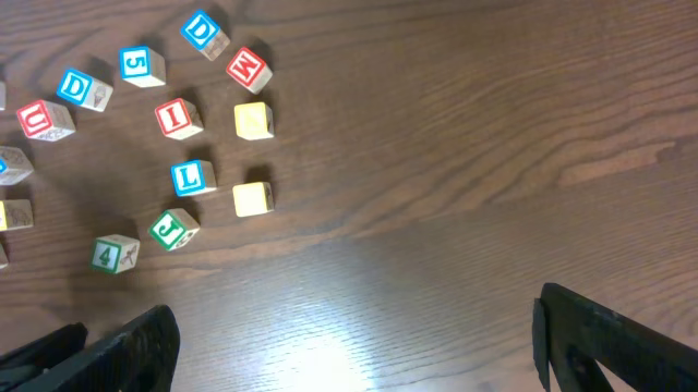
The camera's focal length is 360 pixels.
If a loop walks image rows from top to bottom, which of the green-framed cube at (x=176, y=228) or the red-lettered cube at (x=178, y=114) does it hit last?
The green-framed cube.
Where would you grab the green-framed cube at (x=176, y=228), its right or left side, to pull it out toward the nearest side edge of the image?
Left.
